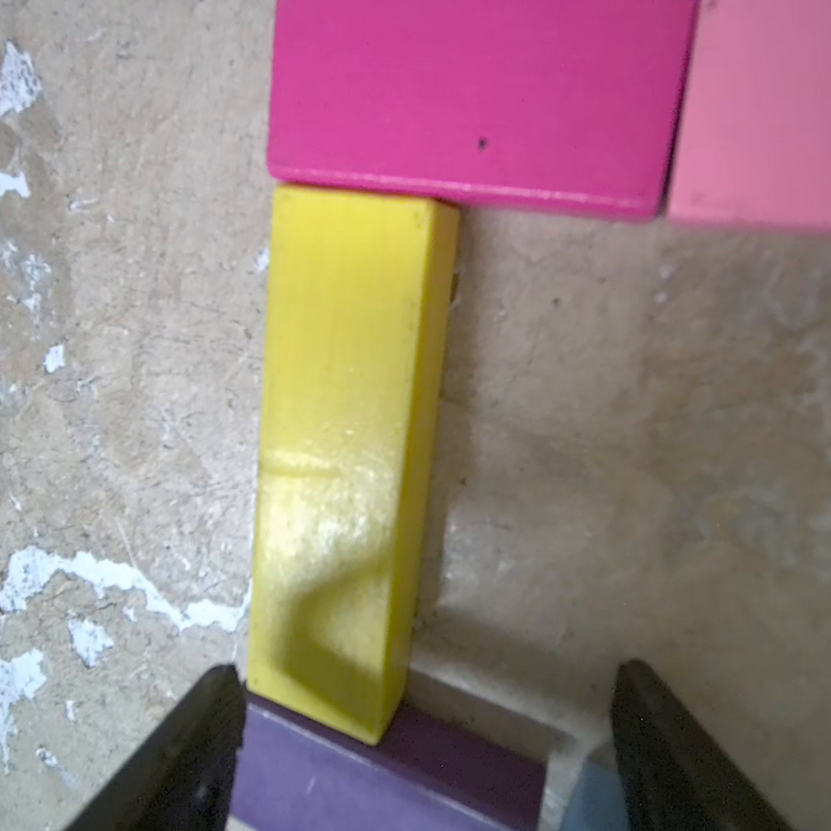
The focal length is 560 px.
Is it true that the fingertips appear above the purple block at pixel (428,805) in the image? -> Yes
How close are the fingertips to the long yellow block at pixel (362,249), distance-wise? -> Around 7.1 centimeters
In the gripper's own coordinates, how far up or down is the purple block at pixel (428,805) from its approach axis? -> 1.8 centimeters down
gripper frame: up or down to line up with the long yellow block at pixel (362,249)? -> Up
